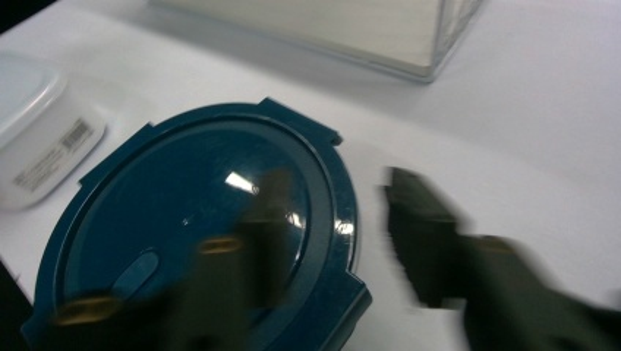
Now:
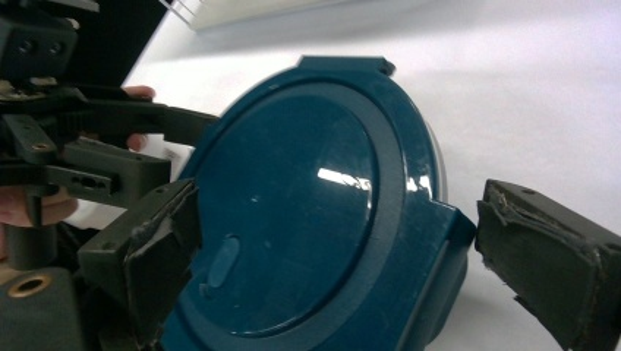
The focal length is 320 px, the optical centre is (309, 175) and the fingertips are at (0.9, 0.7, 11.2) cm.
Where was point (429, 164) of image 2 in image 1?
[352, 236]
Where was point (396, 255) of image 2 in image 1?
[307, 310]
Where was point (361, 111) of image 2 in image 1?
[306, 170]
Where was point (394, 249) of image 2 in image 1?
[307, 304]
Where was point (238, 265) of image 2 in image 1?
[149, 282]
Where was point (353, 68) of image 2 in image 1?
[309, 128]
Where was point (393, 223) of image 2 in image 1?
[311, 280]
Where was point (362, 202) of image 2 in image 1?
[292, 249]
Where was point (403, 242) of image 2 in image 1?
[316, 300]
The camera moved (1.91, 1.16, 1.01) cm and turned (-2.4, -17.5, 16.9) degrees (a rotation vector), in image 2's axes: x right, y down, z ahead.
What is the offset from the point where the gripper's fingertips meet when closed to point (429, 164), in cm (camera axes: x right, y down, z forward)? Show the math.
In image 1: (352, 236)
Lens distortion: small
Without the rotation = (352, 236) rotated by (2.4, 17.5, -16.9) degrees = (473, 196)
Shift in x = 473 - 429 = 44 px
Pixels from centre = 473 - 309 = 164 px
Depth = (focal length × move right - pixels from centre × move ahead) / shift = (320 × 1.91 - 164 × 1.01) / 44 = (611.2 - 165.64) / 44 = 445.56 / 44 = 10.1 cm
Right of the camera = (x - centre x) × depth / focal length = (429 - 309) × 10.1 / 320 = 3.8 cm
Down from the camera = (y - centre y) × depth / focal length = (164 - 175) × 10.1 / 320 = -0.3 cm
Offset = (right, down, depth) - fingertips = (3.8, -0.3, 10.1) - (0.9, 0.7, 11.2) = (2.9, -1.0, -1.1) cm
Between the fingers? maybe
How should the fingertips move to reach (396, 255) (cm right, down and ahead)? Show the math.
In image 1: (307, 310)
Lens distortion: small
Without the rotation = (307, 310) rotated by (2.4, 17.5, -16.9) degrees = (446, 282)
Shift in x = 446 - 396 = 50 px
Pixels from centre = 446 - 309 = 137 px
Depth = (focal length × move right - pixels from centre × move ahead) / shift = (320 × 1.91 - 137 × 1.01) / 50 = (611.2 - 138.37) / 50 = 472.83 / 50 = 9.5 cm
Right of the camera = (x - centre x) × depth / focal length = (396 - 309) × 9.5 / 320 = 2.6 cm
Down from the camera = (y - centre y) × depth / focal length = (255 - 175) × 9.5 / 320 = 2.4 cm
Offset = (right, down, depth) - fingertips = (2.6, 2.4, 9.5) - (0.9, 0.7, 11.2) = (1.7, 1.7, -1.7) cm
Between the fingers? maybe
